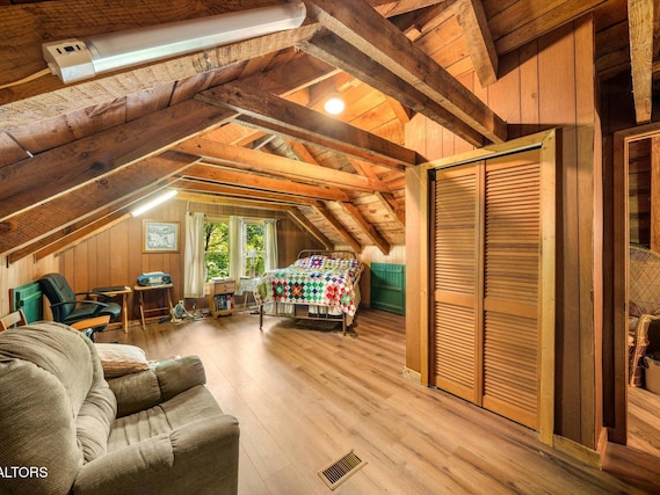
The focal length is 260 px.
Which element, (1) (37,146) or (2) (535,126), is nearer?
(1) (37,146)

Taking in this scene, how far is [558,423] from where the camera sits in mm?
1768

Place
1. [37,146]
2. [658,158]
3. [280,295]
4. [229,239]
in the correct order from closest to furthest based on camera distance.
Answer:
1. [37,146]
2. [658,158]
3. [280,295]
4. [229,239]

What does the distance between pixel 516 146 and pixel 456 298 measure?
4.02 feet

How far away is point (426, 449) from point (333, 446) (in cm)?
60

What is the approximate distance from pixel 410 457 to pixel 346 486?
0.47 m

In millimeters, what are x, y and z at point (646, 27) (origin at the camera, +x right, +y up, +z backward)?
(1211, 852, -1075)

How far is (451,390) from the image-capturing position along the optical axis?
7.56 ft

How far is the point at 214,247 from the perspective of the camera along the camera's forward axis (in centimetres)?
517

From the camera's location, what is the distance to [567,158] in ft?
5.64

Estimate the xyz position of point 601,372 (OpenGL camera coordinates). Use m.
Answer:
(1.81, -0.84, -1.86)

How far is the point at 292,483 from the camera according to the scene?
56.5 inches

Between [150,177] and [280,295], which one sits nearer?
[150,177]

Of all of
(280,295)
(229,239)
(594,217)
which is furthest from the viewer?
(229,239)

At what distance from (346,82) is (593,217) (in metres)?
1.96

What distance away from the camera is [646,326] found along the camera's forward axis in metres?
2.50

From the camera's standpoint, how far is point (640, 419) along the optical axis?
2103 mm

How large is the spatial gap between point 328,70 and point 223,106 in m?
0.66

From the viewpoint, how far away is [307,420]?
6.43 feet

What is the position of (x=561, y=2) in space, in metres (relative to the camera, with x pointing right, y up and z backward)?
(1.34, 1.44, -1.60)

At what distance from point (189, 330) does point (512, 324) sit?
13.5 ft

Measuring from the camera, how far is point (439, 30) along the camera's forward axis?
197cm

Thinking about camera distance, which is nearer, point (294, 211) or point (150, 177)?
point (150, 177)
